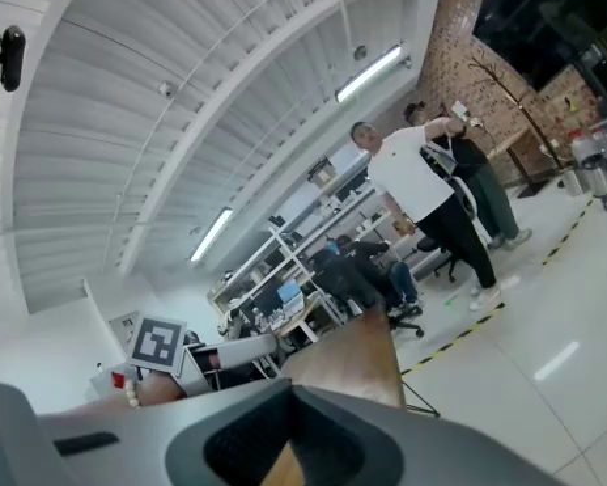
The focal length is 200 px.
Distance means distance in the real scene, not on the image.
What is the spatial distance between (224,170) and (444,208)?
267.1 cm

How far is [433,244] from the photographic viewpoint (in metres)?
1.942

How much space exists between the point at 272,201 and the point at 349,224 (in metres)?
1.702

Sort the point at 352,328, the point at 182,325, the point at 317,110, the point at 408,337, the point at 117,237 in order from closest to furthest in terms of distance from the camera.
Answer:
the point at 182,325 < the point at 352,328 < the point at 408,337 < the point at 117,237 < the point at 317,110

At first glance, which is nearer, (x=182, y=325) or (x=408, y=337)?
(x=182, y=325)

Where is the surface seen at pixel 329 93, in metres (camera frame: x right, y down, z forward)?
(0.412, -2.328, 2.791)

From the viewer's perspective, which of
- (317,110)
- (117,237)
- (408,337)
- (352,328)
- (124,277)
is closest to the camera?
(352,328)

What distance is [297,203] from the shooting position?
18.320 feet

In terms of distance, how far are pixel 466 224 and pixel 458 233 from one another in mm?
80

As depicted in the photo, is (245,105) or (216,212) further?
(216,212)

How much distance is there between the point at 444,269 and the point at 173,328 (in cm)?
280.2

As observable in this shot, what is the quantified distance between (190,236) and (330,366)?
3478mm

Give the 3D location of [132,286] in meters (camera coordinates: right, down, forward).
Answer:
(-2.581, 0.565, 2.343)

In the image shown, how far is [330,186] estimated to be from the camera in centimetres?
287.8

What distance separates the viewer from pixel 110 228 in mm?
1781

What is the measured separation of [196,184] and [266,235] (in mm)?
2264

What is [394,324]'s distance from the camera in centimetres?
174.2

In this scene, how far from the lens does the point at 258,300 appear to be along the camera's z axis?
2.803 meters

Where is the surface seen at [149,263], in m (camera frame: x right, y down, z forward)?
(-2.676, 0.282, 2.886)

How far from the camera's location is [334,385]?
0.475 meters

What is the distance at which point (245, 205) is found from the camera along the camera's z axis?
3457 millimetres

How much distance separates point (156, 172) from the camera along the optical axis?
1.839m

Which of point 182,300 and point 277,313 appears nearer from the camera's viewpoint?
point 277,313
